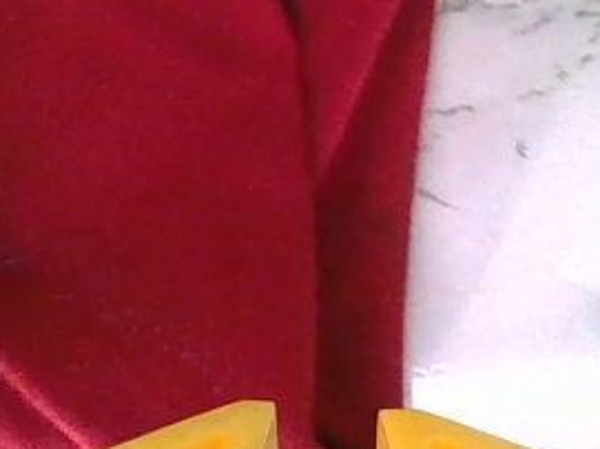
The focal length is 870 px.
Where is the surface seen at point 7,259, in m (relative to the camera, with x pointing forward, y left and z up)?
(0.215, 0.071, -0.008)

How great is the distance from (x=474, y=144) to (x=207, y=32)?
0.064 meters

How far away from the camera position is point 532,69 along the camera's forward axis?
18.3cm

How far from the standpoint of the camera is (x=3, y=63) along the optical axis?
19.6 centimetres

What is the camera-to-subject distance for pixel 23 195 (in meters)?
0.208

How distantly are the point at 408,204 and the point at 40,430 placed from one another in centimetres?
10.7

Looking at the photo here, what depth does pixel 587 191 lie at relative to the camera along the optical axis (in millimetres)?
189

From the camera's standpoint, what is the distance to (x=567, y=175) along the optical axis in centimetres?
18.9

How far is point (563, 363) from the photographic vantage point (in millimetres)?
206

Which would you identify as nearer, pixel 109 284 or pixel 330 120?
pixel 330 120

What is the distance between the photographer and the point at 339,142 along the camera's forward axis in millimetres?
194

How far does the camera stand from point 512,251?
0.199 m

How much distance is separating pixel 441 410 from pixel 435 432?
0.139 meters

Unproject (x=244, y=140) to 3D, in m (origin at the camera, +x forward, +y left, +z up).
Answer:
(0.193, 0.012, 0.019)

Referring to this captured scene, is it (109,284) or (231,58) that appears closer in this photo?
(231,58)

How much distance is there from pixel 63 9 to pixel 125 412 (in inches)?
3.75

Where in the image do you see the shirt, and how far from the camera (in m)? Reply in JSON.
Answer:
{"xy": [56, 16], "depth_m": 0.189}
